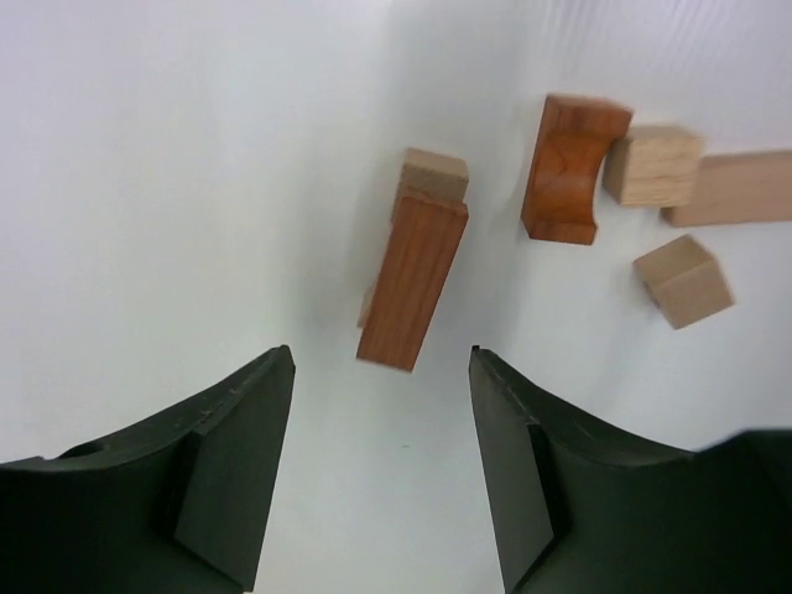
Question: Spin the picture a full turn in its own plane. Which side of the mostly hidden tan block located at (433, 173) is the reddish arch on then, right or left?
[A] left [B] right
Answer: B

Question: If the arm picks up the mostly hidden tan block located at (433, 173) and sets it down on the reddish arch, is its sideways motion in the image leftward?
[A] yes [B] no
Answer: B

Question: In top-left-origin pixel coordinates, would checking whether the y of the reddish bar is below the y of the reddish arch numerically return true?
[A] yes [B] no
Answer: B

